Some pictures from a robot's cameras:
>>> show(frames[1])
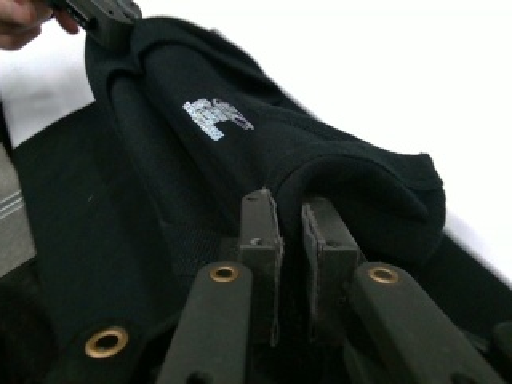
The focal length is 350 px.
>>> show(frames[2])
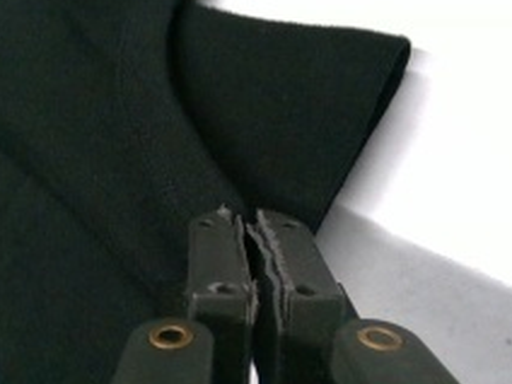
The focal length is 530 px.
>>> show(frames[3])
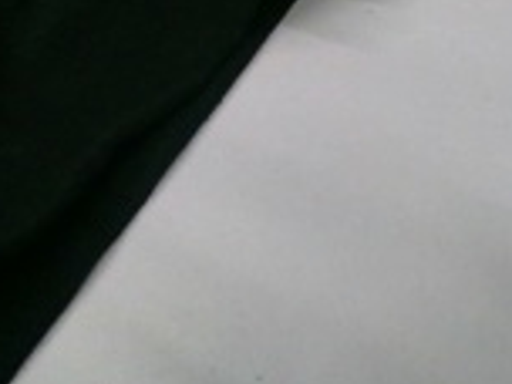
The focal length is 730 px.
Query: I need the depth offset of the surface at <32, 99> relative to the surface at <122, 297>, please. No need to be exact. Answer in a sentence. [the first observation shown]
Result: The gap is 0.13 metres.
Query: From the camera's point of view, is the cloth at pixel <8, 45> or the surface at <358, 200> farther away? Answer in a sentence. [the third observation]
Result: The farther one is the cloth at pixel <8, 45>.
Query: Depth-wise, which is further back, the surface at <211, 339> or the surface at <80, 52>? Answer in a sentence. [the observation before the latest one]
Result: I think the surface at <80, 52>.
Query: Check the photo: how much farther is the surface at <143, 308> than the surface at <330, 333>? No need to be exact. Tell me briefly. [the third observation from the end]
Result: About 0.11 metres further away.
